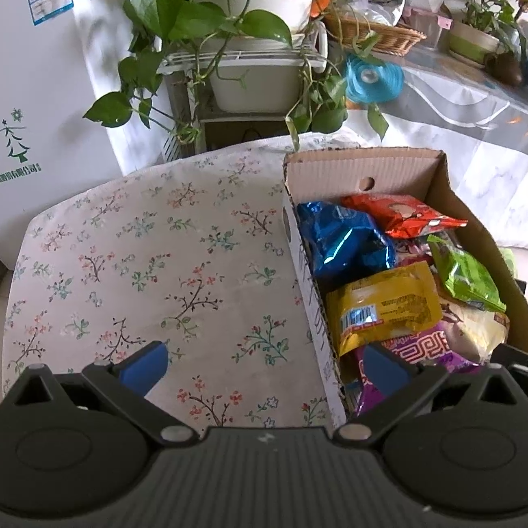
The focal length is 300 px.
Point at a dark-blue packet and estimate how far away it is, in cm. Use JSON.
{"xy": [345, 239], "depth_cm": 20.8}
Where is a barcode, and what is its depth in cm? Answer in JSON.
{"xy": [358, 316], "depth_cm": 19.0}
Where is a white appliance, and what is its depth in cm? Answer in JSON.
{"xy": [22, 149], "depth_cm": 33.3}
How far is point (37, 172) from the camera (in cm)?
37.6
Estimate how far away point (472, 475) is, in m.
0.039
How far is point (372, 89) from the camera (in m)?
0.408
